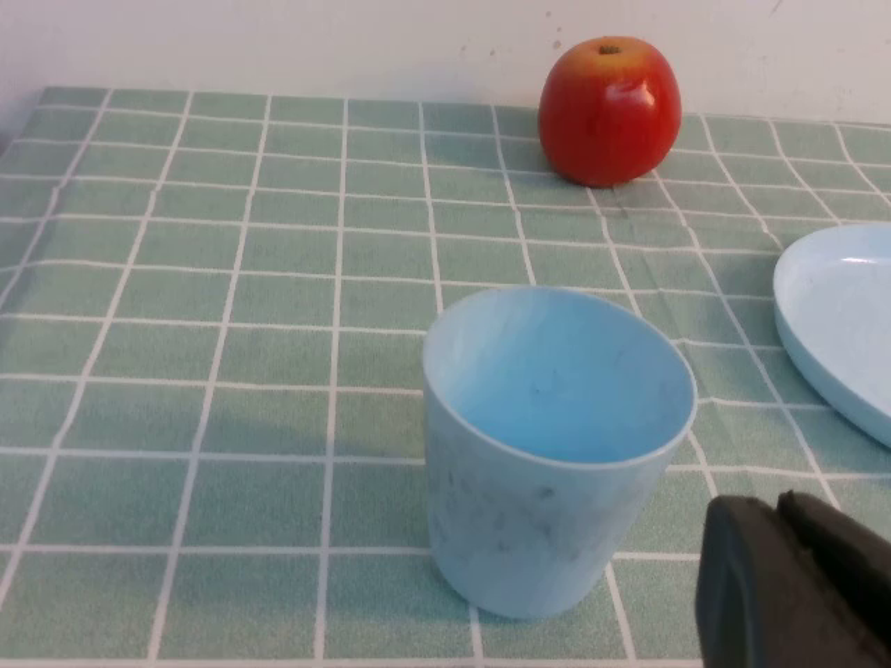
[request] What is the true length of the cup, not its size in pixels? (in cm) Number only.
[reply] 9.9
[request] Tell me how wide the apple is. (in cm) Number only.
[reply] 7.7
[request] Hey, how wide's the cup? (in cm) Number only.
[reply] 6.7
